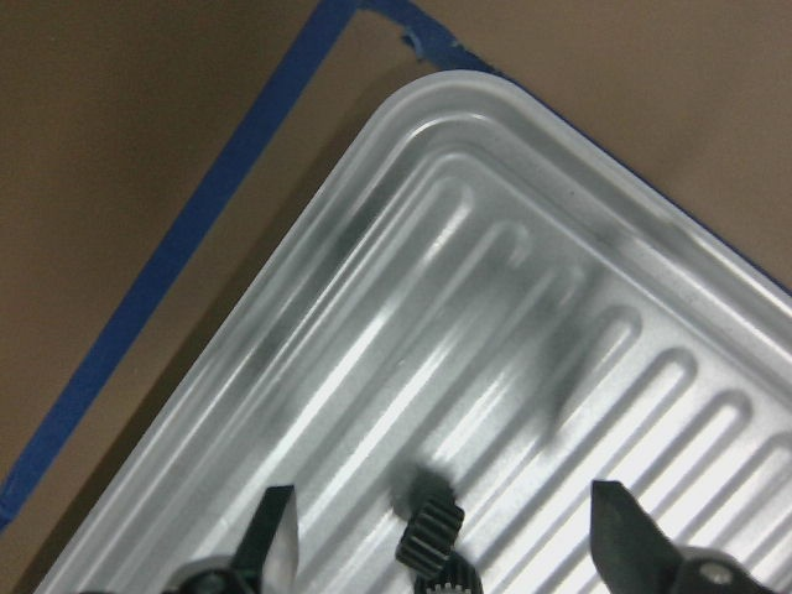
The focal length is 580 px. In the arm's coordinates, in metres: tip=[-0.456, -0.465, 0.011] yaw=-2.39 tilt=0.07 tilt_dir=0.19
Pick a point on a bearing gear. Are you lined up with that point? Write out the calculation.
Bearing gear: pixel (430, 535)
Spot straight below the gripper: (440, 491)
Gap right in the image: about -0.004 m
Gap up in the image: about -0.010 m
Image right, in the arm's axes = (cos(yaw), sin(yaw)) = (cos(-2.39), sin(-2.39)) = (-0.731, -0.683)
Image up, in the arm's axes = (-sin(yaw), cos(yaw)) = (0.683, -0.731)
Move = gap right * image right + gap up * image up = -0.004 * (-0.731, -0.683) + (-0.010) * (0.683, -0.731) = (-0.004, 0.010) m
New position = tip + move = (-0.456, -0.465) + (-0.004, 0.010) = (-0.460, -0.455) m
Distance to move = sqrt((-0.004)^2 + 0.010^2) = 0.011 m
Lined up (within 0.02 m)? 0.011 < 0.02, so yes
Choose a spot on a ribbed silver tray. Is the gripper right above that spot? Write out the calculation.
Ribbed silver tray: pixel (472, 246)
Spot straight below the gripper: (440, 491)
Gap right in the image: about 0.010 m
Gap up in the image: about 0.071 m
Image right, in the arm's axes = (cos(yaw), sin(yaw)) = (cos(-2.39), sin(-2.39)) = (-0.731, -0.683)
Image up, in the arm's axes = (-sin(yaw), cos(yaw)) = (0.683, -0.731)
Move = gap right * image right + gap up * image up = 0.010 * (-0.731, -0.683) + 0.071 * (0.683, -0.731) = (0.041, -0.059) m
New position = tip + move = (-0.456, -0.465) + (0.041, -0.059) = (-0.415, -0.524) m
Distance to move = sqrt(0.041^2 + (-0.059)^2) = 0.072 m
Lined up (within 0.02 m)? 0.072 >= 0.02, so no
